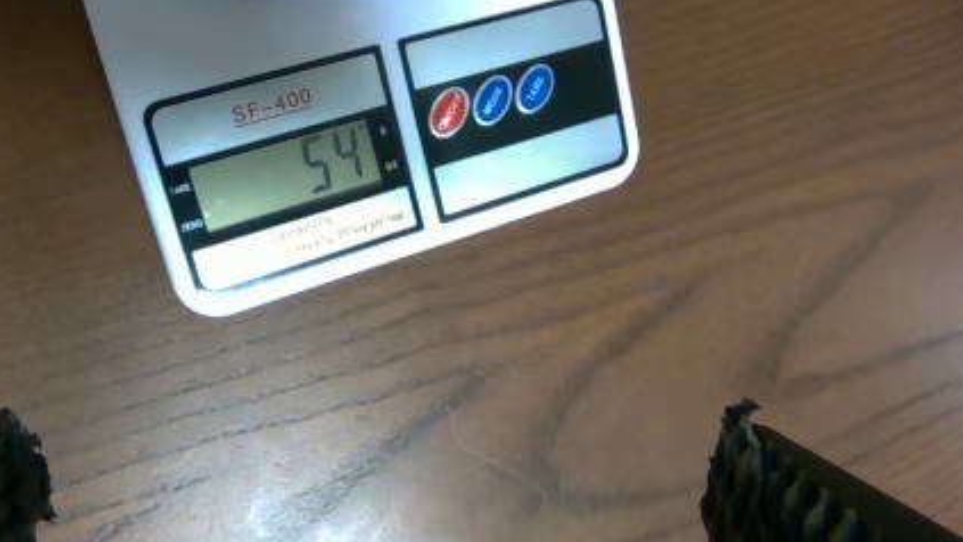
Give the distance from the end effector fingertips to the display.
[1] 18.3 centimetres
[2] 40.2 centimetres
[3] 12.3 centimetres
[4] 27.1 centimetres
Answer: [3]
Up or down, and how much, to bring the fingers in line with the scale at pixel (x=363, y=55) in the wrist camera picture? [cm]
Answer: up: 1.8 centimetres
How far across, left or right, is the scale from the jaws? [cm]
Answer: left: 0.5 centimetres
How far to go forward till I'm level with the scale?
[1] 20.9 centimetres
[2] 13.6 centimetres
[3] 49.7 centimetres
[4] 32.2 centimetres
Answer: [2]
